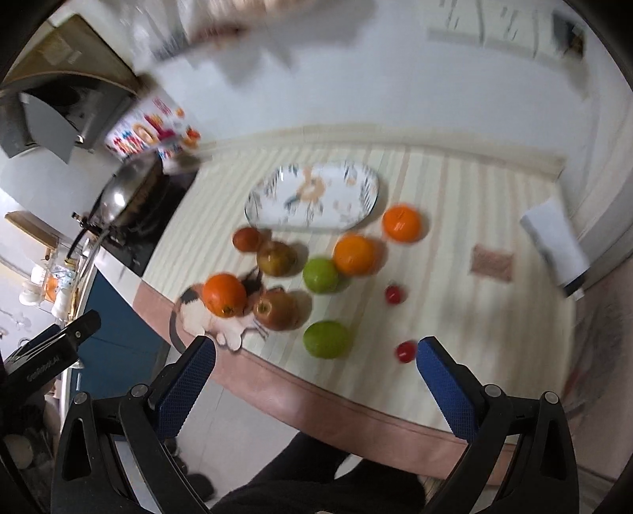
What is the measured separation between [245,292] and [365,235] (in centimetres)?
23.0

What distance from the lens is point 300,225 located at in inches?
17.86

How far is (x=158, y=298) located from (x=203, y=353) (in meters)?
0.572

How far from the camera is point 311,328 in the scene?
32.9cm

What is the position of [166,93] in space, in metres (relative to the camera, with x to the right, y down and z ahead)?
(-0.429, -0.507, 0.473)

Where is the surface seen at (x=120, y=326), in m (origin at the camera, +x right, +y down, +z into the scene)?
(-1.164, 0.349, 1.096)

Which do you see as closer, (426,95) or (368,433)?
(368,433)

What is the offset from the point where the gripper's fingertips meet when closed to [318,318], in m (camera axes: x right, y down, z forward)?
(0.005, 0.042, 0.249)

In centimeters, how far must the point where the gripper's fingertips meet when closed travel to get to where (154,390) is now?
8.6

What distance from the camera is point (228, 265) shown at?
1.613ft

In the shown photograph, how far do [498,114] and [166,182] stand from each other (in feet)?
3.005

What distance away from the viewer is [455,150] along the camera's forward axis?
396 millimetres

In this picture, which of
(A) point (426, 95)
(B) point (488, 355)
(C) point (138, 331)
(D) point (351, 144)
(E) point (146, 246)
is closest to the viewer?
(B) point (488, 355)

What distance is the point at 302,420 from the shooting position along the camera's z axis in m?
0.318

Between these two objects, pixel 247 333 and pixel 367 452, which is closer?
pixel 367 452

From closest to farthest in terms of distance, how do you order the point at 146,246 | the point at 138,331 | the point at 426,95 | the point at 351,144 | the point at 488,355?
the point at 488,355, the point at 426,95, the point at 351,144, the point at 146,246, the point at 138,331

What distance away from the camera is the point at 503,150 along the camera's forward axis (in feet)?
1.080

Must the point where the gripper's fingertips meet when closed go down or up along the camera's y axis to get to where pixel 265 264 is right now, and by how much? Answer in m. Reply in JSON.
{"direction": "up", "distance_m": 0.043}

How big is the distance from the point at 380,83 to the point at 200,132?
1.898 feet

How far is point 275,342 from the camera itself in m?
0.387

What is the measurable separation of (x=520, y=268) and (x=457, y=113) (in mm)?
294

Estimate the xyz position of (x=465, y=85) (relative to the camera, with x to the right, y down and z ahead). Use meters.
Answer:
(0.251, -0.306, 0.263)

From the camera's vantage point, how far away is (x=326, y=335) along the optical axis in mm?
313

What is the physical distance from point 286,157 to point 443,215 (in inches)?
15.94

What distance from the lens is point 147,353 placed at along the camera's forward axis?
1316 millimetres

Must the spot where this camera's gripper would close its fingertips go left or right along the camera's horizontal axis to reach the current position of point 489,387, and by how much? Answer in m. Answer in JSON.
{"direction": "right", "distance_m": 0.064}

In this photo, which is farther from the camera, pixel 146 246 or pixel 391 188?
pixel 146 246
